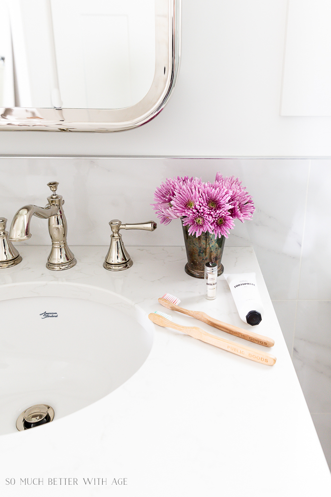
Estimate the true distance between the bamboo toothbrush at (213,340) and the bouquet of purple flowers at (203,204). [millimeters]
around 211 millimetres
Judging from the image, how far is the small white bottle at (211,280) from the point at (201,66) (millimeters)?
around 378 millimetres
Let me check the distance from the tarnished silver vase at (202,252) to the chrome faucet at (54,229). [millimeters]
around 268 millimetres
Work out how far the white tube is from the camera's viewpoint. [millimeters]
around 757 millimetres
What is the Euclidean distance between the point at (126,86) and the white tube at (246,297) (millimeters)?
around 417 millimetres
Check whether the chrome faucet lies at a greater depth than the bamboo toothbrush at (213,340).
yes
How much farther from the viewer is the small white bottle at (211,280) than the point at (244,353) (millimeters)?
around 109 millimetres
